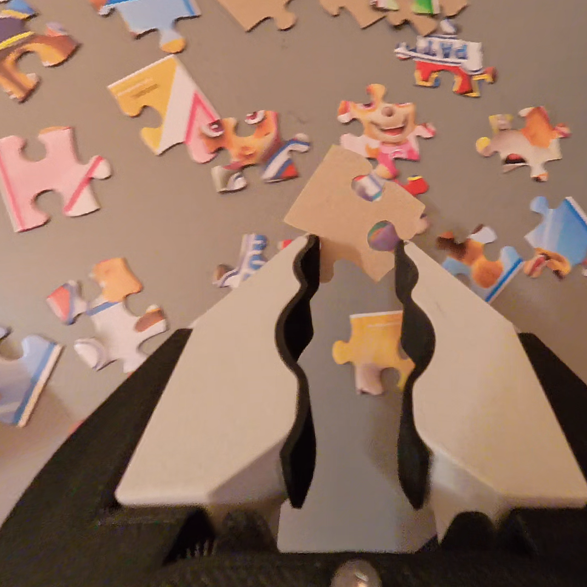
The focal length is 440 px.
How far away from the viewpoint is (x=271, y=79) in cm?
22.5

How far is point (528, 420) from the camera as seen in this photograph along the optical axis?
0.070 metres

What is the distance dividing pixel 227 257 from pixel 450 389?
153mm

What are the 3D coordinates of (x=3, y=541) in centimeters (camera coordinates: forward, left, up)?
(6.7, 3.8, -3.3)

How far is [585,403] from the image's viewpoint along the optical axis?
71mm

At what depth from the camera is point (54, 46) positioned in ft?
0.721

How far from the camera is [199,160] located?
21.9 centimetres

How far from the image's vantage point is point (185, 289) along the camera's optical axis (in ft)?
0.698

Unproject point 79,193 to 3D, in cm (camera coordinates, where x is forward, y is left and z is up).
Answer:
(21.3, 9.2, 4.5)

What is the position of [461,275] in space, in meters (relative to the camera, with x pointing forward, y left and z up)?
(0.220, -0.089, 0.010)

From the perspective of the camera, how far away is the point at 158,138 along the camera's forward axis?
0.717 feet

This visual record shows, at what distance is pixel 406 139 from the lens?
0.739 ft

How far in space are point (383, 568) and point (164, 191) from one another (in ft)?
0.642

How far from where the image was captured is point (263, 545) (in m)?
0.060
